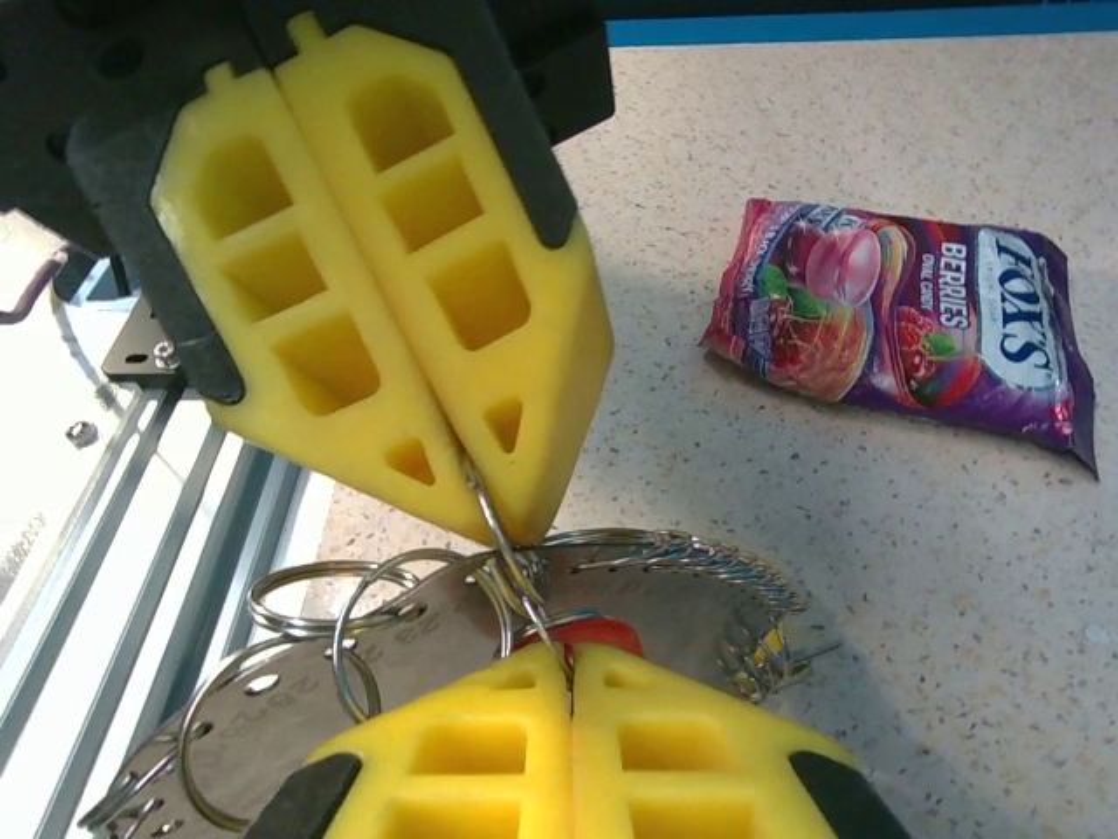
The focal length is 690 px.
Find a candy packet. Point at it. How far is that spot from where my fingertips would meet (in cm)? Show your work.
Where the fingertips would meet: at (571, 680), depth ≈ 9.3 cm
Candy packet: at (926, 318), depth ≈ 28.6 cm
Forward = object depth - fingertip depth = 28.6 - 9.3 = 19.3 cm
Right of the fingertips ≈ 15.3 cm
Down from the fingertips ≈ -8.0 cm
Distance = √(forward² + right² + down²) = √(19.3² + 15.3² + (-8.0)²) = 25.9 cm
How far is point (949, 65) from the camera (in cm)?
48.1
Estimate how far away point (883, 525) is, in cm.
26.2
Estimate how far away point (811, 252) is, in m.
0.314
